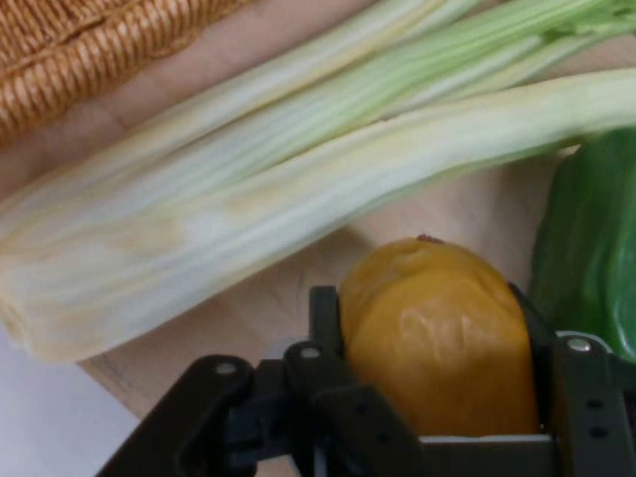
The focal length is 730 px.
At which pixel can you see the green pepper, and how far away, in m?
(614,241), 0.206 m

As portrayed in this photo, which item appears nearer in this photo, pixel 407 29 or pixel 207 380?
pixel 207 380

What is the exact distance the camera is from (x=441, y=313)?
15.7 centimetres

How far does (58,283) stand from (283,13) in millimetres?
130

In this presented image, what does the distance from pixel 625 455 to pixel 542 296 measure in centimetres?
13.2

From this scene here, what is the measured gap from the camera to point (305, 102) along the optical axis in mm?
230

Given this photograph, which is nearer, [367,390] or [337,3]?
[367,390]

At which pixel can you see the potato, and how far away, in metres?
[441,337], 0.155 metres

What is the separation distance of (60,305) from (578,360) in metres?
0.14

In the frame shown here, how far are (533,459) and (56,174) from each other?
0.527 feet

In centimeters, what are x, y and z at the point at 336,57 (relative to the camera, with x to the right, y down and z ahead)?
(0.6, -6.0, 24.1)

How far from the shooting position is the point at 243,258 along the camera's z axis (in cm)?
21.7

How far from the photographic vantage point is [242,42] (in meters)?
0.27

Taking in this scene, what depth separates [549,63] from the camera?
0.26 meters

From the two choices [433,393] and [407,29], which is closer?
[433,393]

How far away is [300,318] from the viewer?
0.24 metres

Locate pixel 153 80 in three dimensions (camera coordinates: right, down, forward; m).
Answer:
(-0.058, -0.056, 0.257)

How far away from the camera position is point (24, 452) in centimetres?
22.2

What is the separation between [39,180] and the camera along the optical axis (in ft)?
0.70
